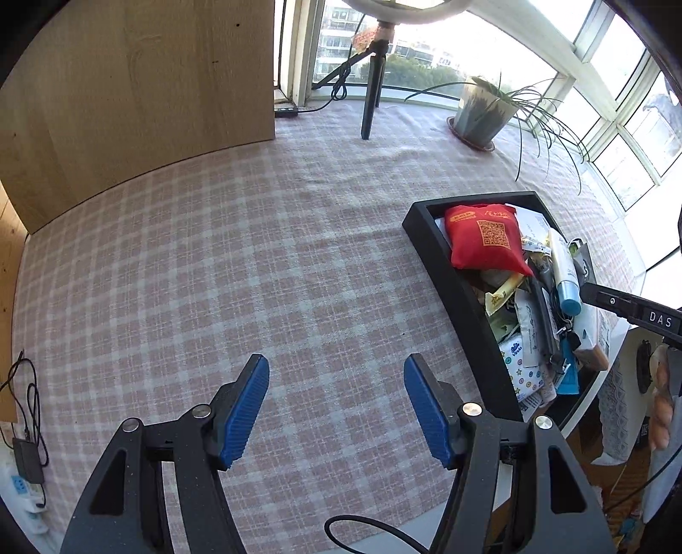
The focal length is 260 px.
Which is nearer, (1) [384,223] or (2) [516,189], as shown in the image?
(1) [384,223]

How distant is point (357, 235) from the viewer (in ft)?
0.99

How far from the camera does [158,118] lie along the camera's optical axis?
22.5 cm

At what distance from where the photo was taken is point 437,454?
6.6 cm

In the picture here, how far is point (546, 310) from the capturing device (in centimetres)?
23.4

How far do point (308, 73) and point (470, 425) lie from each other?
1.691ft

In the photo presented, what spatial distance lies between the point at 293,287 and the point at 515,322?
26.1 cm

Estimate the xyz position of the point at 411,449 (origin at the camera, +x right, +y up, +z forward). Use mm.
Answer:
(74, -160, 215)

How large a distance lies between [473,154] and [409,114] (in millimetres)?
159

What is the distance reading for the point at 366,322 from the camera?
0.855 feet

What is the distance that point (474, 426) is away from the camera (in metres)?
0.06

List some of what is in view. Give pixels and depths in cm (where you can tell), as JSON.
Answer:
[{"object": "tray", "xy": [426, 222], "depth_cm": 27.5}, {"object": "red pouch", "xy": [481, 239], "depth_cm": 24.2}, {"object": "checked tablecloth", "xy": [255, 256], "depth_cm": 26.9}, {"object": "wooden board", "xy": [128, 107]}]

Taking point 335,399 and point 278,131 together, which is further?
point 278,131

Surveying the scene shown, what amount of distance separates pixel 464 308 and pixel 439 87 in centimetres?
60.0

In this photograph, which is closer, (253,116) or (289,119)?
(253,116)

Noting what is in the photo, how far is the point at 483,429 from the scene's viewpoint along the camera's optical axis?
6.1 centimetres

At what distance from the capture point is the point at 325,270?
0.28m

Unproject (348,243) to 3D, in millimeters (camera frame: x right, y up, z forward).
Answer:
(13, 50, 295)
